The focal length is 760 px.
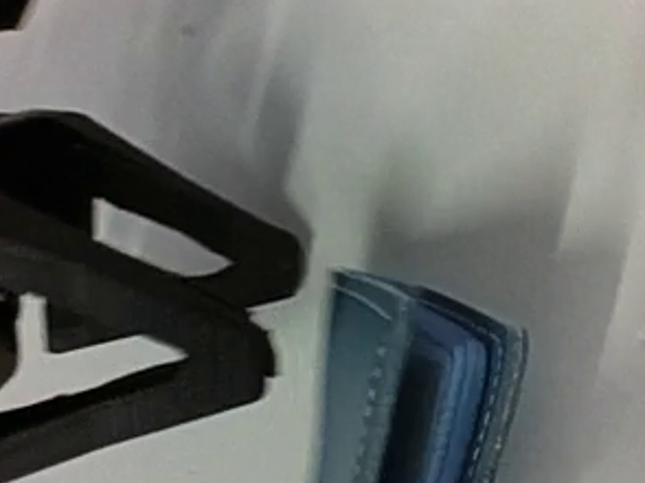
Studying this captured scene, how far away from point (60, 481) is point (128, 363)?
7.4 cm

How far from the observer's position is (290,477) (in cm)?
19.5

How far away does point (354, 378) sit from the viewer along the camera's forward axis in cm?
16.1

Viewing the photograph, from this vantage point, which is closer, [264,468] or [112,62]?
[264,468]

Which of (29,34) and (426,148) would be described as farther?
(29,34)

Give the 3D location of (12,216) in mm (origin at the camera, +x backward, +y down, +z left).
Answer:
(-127, -5, 55)

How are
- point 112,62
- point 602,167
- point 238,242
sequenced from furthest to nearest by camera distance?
point 112,62, point 238,242, point 602,167

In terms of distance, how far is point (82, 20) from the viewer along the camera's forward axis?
0.989 feet

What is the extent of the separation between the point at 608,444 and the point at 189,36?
0.605 feet

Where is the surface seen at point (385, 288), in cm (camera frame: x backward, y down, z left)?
(-16.2, 1.0, -1.3)

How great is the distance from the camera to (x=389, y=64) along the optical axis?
0.19 m

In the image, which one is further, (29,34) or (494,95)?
(29,34)

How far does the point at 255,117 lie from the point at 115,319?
10.2 cm

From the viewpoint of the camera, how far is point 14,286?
0.12m

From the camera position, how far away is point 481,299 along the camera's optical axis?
0.532ft

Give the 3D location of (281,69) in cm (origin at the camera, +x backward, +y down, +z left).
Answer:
(-21.3, -4.9, 1.2)

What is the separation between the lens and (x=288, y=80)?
0.691 ft

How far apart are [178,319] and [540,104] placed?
88 mm

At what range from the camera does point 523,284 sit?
0.509ft

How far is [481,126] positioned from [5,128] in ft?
0.37

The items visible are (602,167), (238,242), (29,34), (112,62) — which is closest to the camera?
(602,167)

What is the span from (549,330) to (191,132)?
0.447ft

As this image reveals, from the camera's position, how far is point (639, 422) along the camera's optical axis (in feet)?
0.44
